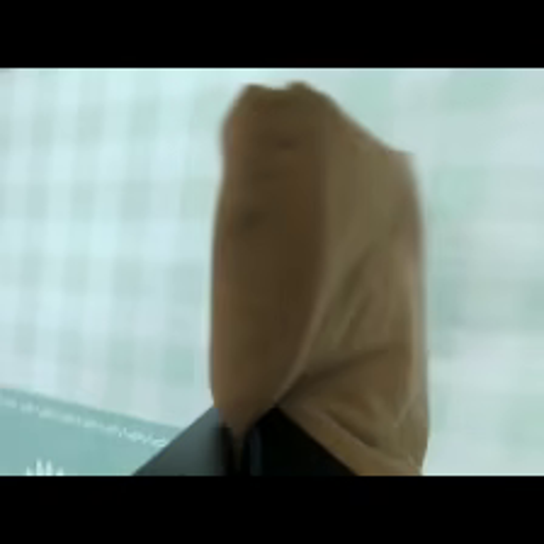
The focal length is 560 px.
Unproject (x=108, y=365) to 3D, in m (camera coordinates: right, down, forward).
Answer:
(-0.136, 0.067, 0.590)

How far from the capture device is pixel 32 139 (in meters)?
0.652

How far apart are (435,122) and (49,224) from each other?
428mm

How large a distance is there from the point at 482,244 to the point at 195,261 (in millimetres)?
251

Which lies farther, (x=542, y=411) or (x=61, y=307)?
(x=61, y=307)

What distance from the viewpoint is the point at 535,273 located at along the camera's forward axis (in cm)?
37.4

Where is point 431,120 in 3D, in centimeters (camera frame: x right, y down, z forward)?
(14.1, -13.2, 40.5)

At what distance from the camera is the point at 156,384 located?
1.825 feet

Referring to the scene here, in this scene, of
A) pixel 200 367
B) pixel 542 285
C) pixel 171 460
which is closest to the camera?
pixel 171 460

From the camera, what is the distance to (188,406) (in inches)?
21.12

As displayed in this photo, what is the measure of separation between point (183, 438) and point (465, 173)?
0.326 metres

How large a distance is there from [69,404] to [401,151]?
435mm

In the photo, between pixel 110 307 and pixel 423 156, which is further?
pixel 110 307

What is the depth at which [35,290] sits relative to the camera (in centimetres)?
65.8

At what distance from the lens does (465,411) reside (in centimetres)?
40.4

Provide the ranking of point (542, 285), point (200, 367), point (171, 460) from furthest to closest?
point (200, 367) > point (542, 285) > point (171, 460)

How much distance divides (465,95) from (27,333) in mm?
525

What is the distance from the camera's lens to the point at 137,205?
564mm

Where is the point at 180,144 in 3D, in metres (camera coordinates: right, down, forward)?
(-0.053, -0.151, 0.531)

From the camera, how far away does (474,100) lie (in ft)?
1.275

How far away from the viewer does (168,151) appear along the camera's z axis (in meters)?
0.540

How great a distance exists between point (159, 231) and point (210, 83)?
14.6 cm
